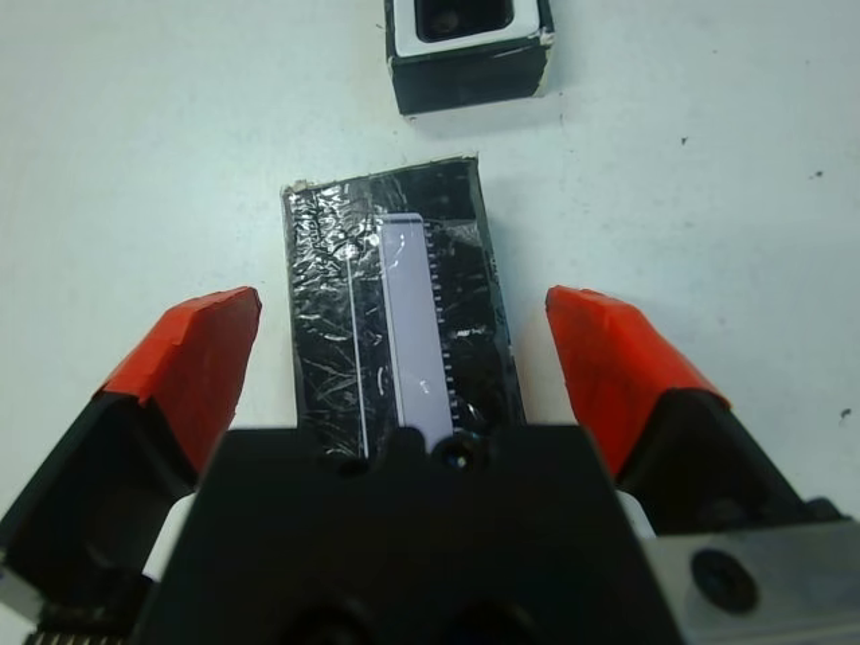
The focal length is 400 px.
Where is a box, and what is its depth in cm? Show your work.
Location: (401, 343)
Edge pixels: (292, 329), (500, 293)
Span in pixels = sqrt((500 - 292)**2 + (329 - 293)**2) = 211 px
Actual span ~ 5.7 cm
Depth = focal length * actual span / span in pixels = 400 * 5.7 / 211 = 10.8 cm
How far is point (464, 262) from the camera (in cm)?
10.6
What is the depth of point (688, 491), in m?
0.07
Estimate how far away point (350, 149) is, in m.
0.15
